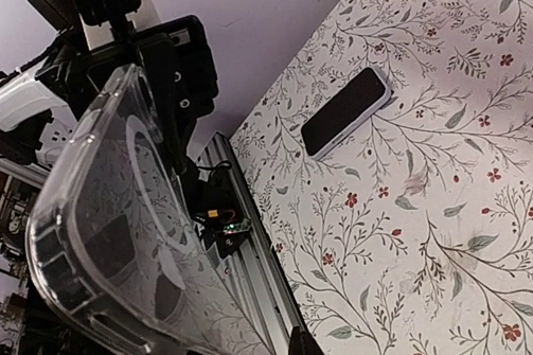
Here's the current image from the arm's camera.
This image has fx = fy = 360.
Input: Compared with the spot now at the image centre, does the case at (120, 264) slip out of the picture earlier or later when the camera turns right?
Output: earlier
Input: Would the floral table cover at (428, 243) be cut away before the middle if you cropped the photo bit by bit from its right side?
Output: yes
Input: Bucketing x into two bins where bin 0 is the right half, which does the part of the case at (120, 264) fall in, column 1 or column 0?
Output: column 1
